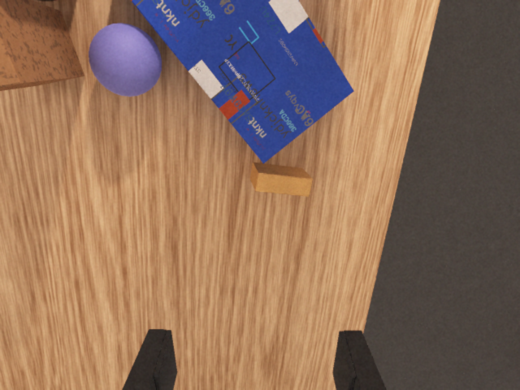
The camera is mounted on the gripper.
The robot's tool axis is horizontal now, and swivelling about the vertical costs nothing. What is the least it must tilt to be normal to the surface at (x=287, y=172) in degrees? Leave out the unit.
1

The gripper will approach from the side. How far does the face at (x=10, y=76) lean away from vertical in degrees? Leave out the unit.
90

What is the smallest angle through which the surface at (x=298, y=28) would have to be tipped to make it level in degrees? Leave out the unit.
0

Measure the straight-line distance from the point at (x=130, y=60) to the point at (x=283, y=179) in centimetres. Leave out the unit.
16.7

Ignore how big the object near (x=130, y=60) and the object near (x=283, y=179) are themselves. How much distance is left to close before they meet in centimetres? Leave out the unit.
12.0

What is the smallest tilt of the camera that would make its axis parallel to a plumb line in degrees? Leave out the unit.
23

